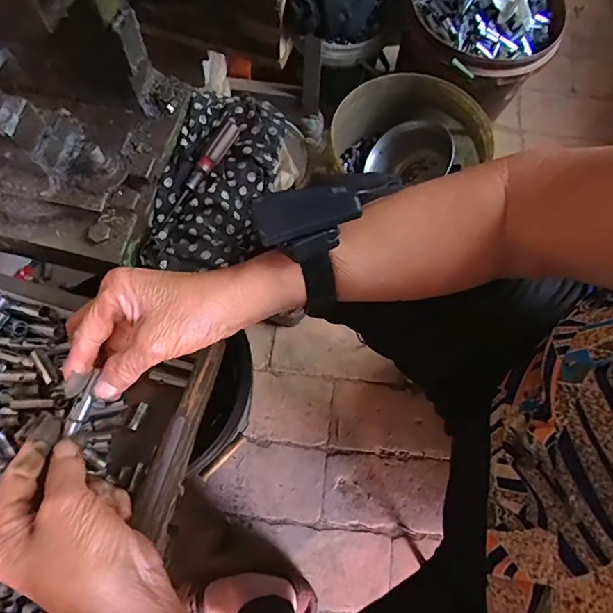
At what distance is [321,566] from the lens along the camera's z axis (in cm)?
71.0

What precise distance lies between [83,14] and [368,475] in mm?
706

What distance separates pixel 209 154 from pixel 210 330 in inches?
9.44

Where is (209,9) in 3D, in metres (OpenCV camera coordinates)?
(-0.107, -0.328, 0.503)

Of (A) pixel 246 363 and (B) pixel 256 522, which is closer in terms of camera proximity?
(A) pixel 246 363

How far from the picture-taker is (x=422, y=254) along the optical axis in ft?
1.05

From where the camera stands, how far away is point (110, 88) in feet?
1.48

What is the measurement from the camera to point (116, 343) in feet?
1.13

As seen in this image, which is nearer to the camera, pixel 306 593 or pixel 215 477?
pixel 306 593

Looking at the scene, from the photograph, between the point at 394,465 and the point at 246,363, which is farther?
the point at 394,465

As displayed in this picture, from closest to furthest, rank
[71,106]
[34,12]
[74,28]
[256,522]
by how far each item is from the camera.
[34,12], [74,28], [71,106], [256,522]

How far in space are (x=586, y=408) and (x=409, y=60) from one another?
713 mm

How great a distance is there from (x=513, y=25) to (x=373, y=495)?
0.81 metres

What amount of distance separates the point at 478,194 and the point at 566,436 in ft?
0.55

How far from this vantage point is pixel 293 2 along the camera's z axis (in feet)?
1.55

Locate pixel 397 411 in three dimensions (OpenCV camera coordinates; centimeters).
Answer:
(15.8, 18.3, 79.7)

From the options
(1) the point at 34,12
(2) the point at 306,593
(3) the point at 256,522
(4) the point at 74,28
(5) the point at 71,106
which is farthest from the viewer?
(3) the point at 256,522

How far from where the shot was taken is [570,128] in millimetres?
1135

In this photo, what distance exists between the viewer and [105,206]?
430mm

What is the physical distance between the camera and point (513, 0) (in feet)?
2.44

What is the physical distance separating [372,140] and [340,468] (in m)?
0.58

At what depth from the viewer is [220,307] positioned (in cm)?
30.8

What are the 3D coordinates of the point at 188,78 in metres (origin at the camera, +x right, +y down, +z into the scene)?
(-0.188, -0.363, 0.726)
